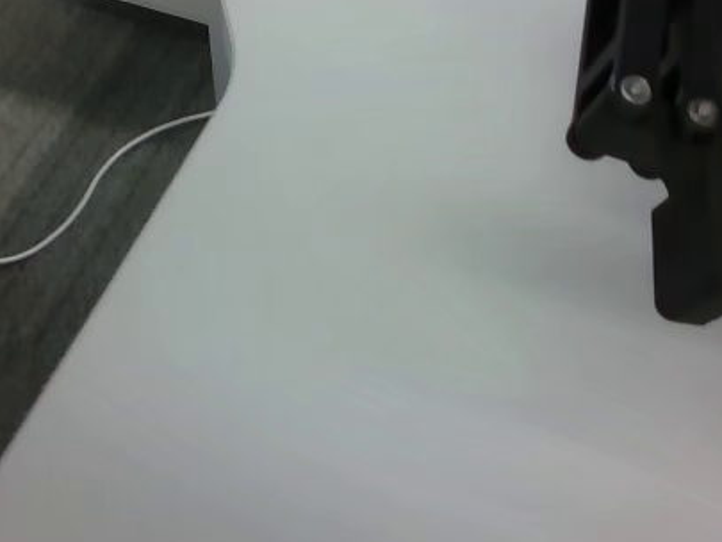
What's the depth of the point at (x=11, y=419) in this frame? Roughly 103.9 centimetres.
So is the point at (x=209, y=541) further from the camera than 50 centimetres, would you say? No.
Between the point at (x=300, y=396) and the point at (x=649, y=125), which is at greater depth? The point at (x=300, y=396).
